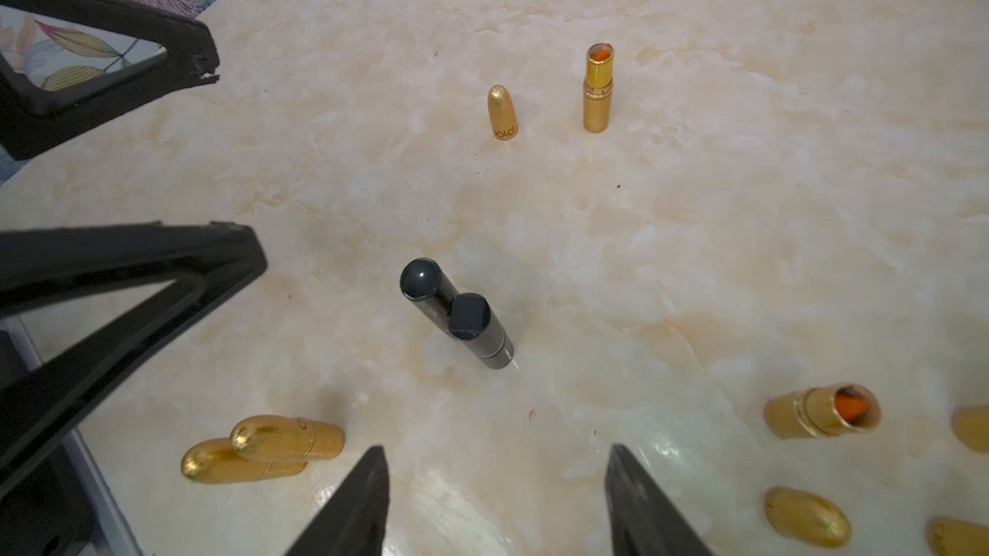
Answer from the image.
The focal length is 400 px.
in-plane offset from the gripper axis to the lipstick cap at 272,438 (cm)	10.3 left, then 6.6 down
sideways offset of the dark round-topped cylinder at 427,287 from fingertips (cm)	3.1 left
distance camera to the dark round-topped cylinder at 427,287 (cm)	17.6
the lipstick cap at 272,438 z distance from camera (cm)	18.2
